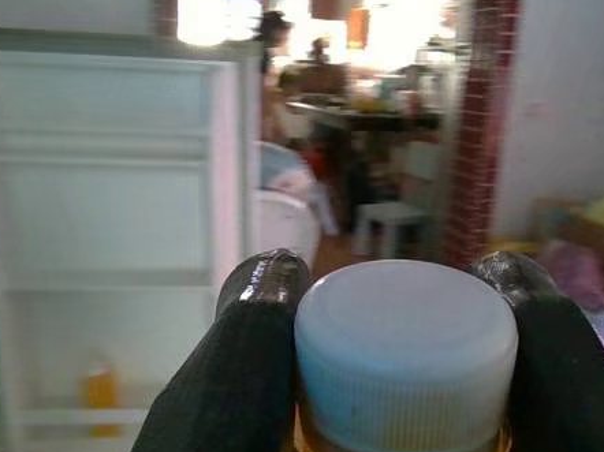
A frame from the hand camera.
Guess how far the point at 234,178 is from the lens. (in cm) 88.9 cm
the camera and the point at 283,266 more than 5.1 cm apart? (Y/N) Y
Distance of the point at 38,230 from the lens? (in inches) 35.7 in
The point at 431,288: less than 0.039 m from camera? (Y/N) N
